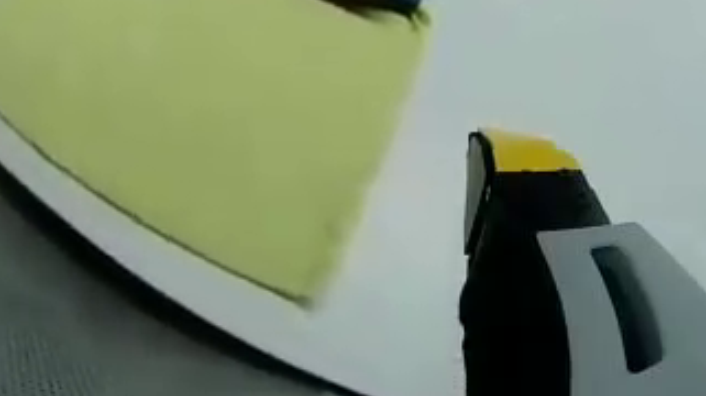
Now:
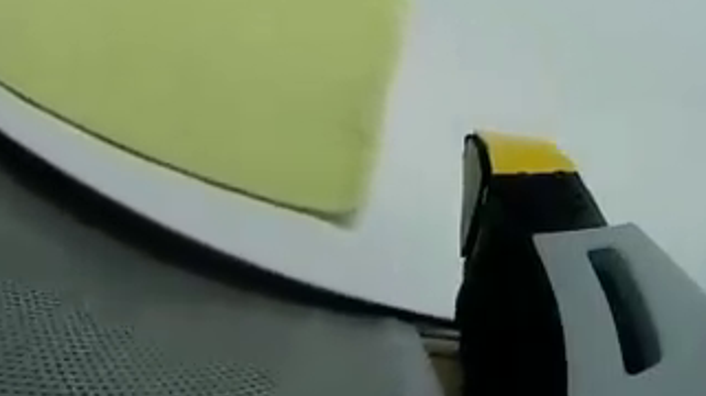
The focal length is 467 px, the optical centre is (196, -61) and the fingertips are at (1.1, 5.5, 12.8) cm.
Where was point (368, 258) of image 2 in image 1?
[323, 340]
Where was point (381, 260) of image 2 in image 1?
[334, 344]
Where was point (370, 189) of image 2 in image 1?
[333, 280]
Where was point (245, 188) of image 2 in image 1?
[223, 262]
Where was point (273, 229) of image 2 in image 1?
[244, 302]
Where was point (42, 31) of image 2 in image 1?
[64, 94]
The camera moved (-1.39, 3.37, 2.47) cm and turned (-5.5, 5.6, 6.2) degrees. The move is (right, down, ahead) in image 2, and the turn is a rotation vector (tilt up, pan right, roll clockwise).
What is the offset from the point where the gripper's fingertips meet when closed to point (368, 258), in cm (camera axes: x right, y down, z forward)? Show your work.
Match in image 1: (323, 340)
Lens distortion: too large to triangulate
Depth ≈ 17.5 cm
Right of the camera ≈ 8.3 cm
Down from the camera ≈ 15.4 cm
From the fingertips = (right, down, depth) - fingertips = (8.3, 15.4, 17.5) - (1.1, 5.5, 12.8) = (7.2, 9.9, 4.7) cm
Would closing now pinch that exact spot? no
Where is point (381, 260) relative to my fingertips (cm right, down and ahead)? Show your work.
Match in image 1: (334, 344)
Lens distortion: too large to triangulate
Depth ≈ 17.3 cm
Right of the camera ≈ 9.0 cm
Down from the camera ≈ 15.5 cm
From the fingertips = (right, down, depth) - fingertips = (9.0, 15.5, 17.3) - (1.1, 5.5, 12.8) = (7.9, 10.0, 4.5) cm
Would closing now pinch that exact spot? no
